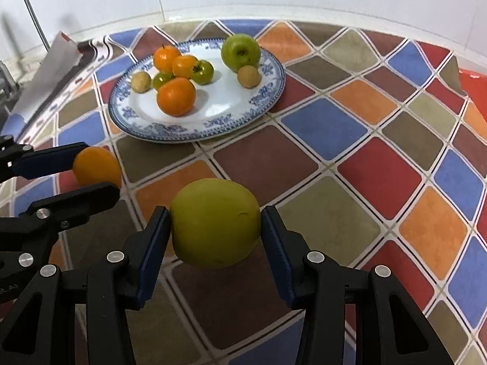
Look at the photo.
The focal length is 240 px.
<question>Assuming x increases rightward, does the colourful chequered cloth at pixel (x=346, y=152) have a larger x-coordinate than the image's centre pixel?</question>
<answer>yes</answer>
<question>Is it correct to say that the yellow-green fruit at pixel (x=215, y=223) sits nearer to the camera than the green apple?</question>
<answer>yes</answer>
<question>With a dark bar growing down from the image's top, would the green apple stay uncovered longer than the yellow-green fruit at pixel (x=215, y=223)?</question>
<answer>no</answer>
